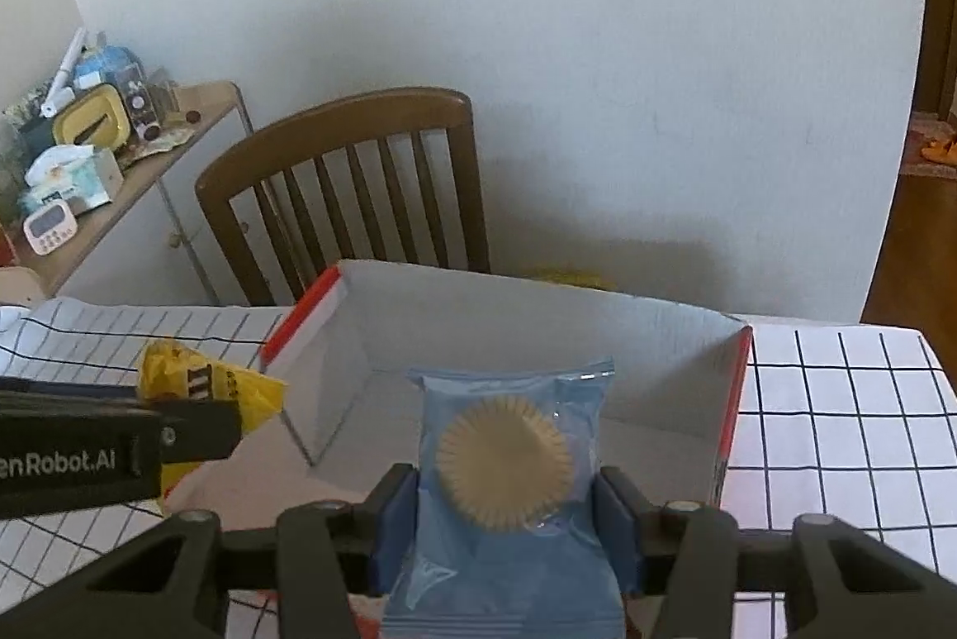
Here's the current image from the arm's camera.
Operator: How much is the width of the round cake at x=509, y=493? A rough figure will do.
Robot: Maybe 3 centimetres.
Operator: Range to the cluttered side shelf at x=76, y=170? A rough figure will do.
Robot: 72 centimetres, roughly.
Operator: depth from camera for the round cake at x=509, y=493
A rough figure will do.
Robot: 13 centimetres or so.
